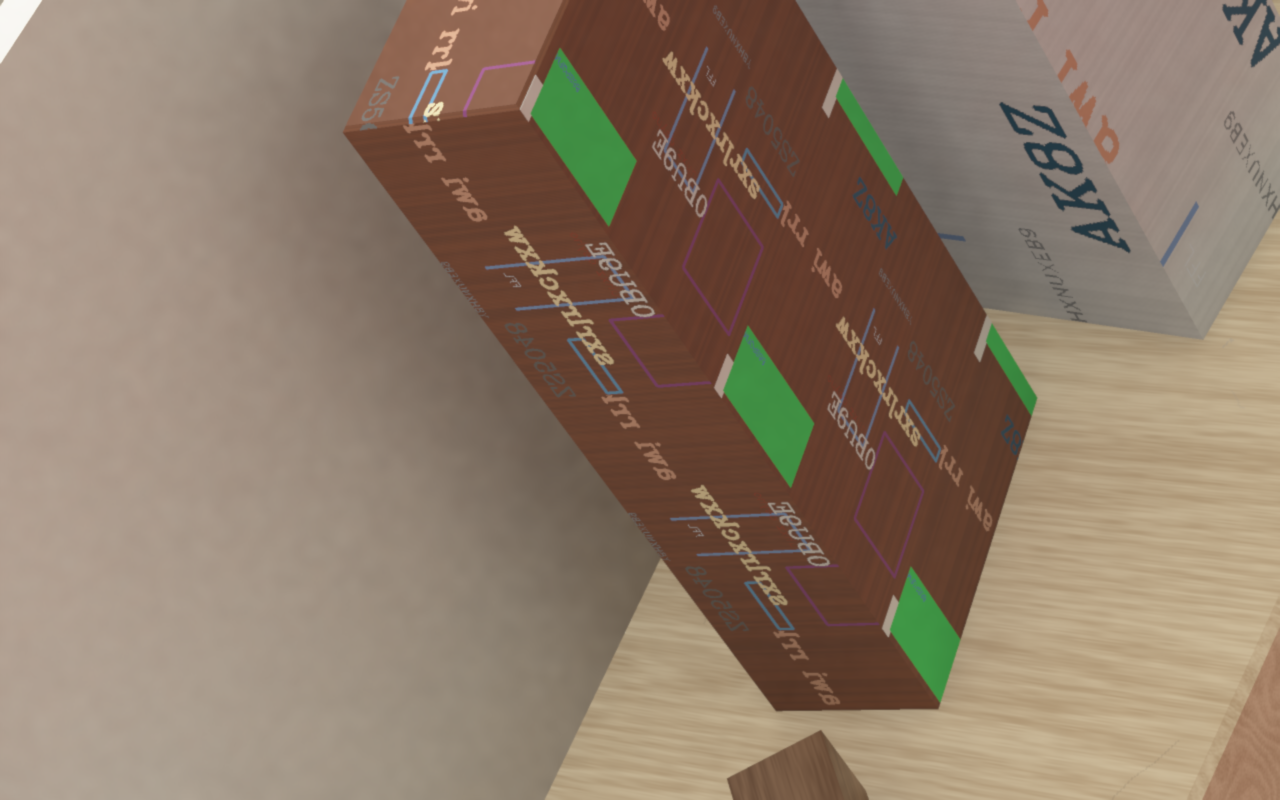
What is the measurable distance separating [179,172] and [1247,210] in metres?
0.242

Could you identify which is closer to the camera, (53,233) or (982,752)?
(53,233)

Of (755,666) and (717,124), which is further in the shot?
(755,666)

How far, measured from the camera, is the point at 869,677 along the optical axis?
732mm

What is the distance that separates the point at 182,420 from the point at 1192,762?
209 millimetres

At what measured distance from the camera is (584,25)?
637mm

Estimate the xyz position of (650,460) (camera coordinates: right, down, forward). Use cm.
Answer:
(0.2, 1.2, 69.3)

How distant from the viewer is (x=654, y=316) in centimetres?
65.5

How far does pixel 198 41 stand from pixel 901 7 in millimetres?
147

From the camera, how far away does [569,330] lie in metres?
0.667

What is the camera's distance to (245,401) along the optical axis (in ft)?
2.274

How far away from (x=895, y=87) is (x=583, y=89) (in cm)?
13.3

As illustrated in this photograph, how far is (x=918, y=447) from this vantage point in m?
0.733

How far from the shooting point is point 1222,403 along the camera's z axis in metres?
0.753

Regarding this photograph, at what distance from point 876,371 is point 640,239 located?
0.292 feet

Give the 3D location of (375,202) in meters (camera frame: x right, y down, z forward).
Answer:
(-0.054, -0.041, 0.723)

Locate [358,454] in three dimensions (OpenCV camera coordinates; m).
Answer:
(-0.058, 0.011, 0.720)

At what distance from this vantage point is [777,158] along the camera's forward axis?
27.23 inches

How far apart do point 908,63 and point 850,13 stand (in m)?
0.016

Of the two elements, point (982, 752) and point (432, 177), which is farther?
point (982, 752)

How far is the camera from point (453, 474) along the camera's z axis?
74.5cm
